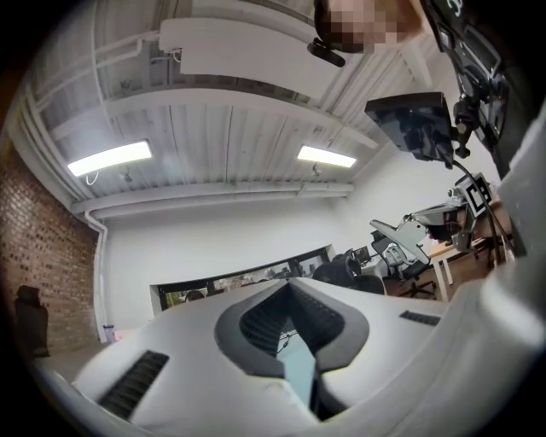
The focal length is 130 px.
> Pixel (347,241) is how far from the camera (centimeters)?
284.8 cm
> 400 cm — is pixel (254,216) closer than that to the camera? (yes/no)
yes
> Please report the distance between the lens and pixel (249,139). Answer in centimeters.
164.2 cm
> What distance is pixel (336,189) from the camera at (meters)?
2.532 m
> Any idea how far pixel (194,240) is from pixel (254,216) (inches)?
45.1 in
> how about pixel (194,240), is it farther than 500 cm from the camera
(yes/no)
no
